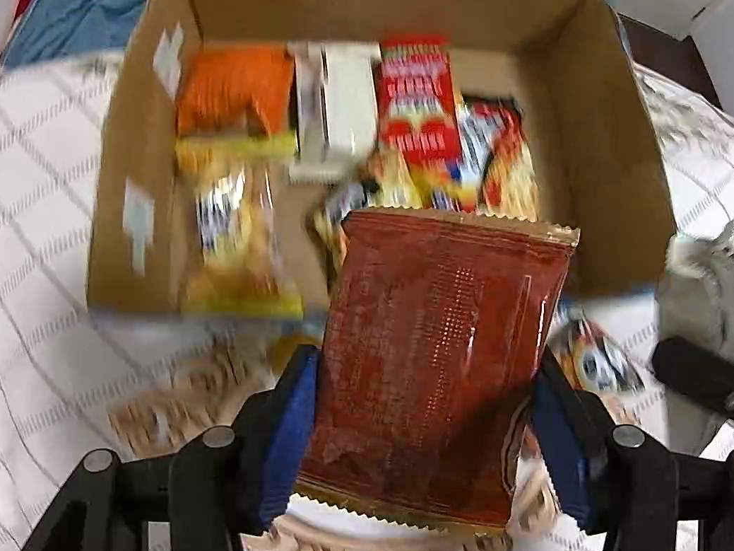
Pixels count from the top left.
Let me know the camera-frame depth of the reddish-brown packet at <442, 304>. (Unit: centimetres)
10.8 cm
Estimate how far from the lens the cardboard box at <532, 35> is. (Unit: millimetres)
357 mm
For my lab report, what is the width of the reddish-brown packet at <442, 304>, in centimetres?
5.4 cm
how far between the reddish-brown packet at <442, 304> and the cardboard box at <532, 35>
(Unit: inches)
13.1 in
